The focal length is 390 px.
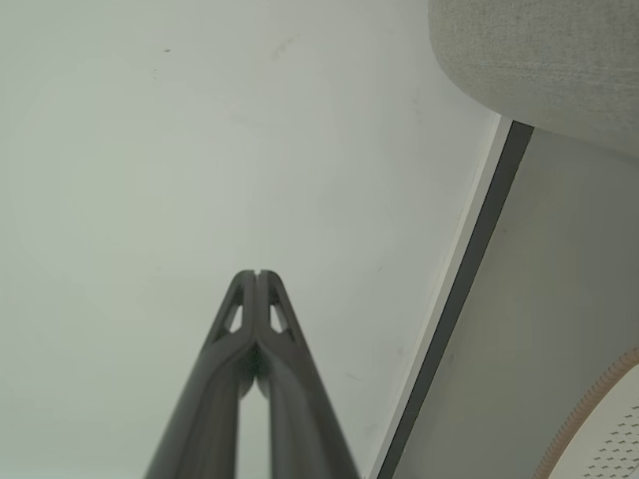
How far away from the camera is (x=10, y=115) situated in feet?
1.70

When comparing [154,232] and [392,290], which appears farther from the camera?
[392,290]

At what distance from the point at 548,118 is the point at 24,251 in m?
0.75

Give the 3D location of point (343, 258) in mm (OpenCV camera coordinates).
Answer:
(41, 34, 736)

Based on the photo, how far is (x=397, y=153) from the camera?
669 millimetres

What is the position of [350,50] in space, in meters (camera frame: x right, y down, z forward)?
(0.042, -0.275, 0.584)

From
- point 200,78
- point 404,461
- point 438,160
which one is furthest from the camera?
point 404,461

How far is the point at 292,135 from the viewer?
61.9 centimetres

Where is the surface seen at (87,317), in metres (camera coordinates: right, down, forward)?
(-0.450, 0.150, 0.685)

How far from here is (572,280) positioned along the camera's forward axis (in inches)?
23.96

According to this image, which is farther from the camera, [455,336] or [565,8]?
[455,336]

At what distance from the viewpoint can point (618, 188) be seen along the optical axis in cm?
55.4

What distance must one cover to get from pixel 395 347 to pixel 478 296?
0.651 ft

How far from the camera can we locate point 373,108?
0.63 m

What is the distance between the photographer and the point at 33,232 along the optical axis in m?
0.59

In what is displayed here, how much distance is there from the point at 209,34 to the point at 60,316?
22.52 inches

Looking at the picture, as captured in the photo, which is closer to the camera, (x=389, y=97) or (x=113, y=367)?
(x=389, y=97)

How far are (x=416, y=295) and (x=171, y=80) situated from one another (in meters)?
0.59

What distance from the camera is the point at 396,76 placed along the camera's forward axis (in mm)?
615

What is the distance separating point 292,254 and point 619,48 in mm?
561

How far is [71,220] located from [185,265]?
20.7cm

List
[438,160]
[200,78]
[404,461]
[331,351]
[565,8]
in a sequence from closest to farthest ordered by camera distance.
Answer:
[565,8]
[200,78]
[438,160]
[331,351]
[404,461]

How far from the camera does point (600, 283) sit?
56.6 cm
